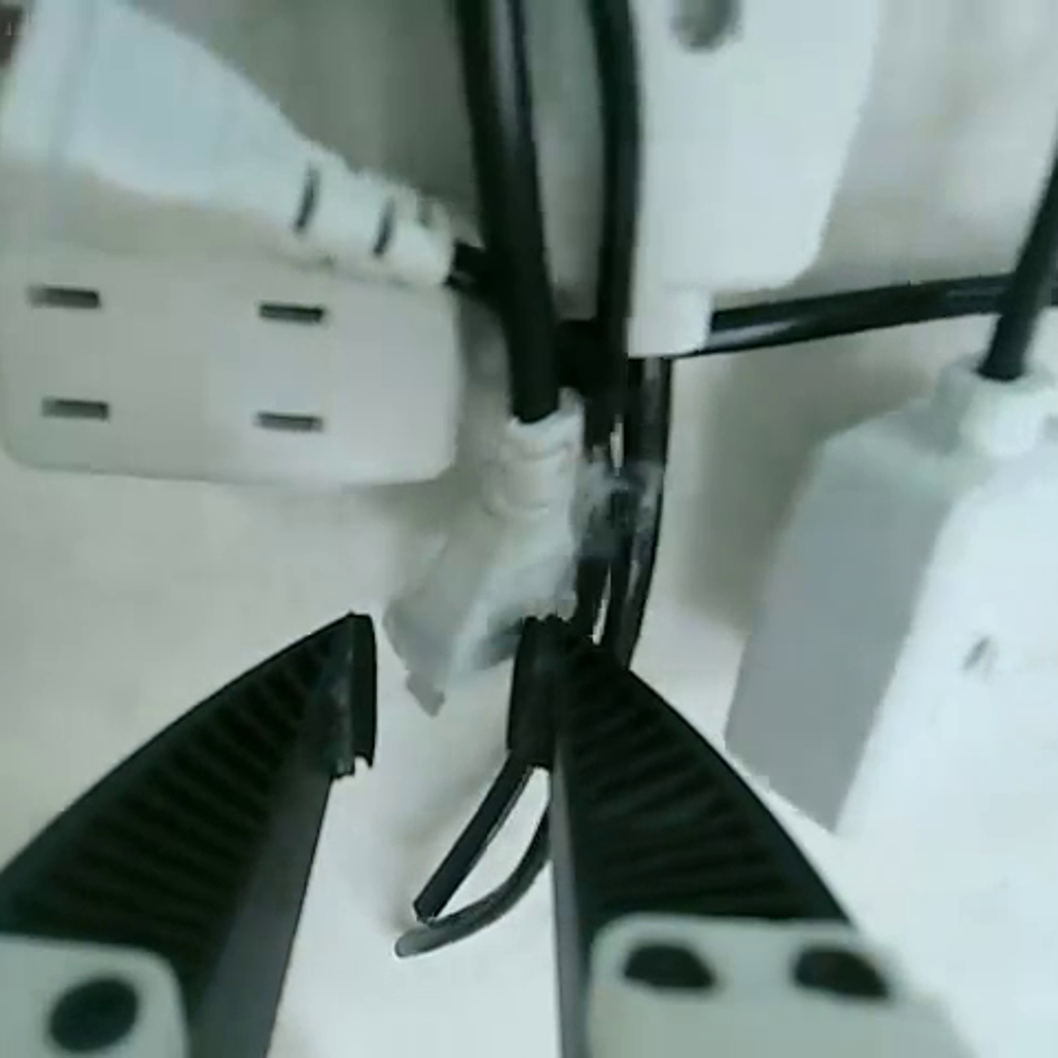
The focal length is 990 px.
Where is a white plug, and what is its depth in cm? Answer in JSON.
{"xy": [937, 519], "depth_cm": 9.6}
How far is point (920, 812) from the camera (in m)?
0.157
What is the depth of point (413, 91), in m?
0.105
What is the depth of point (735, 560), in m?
0.134
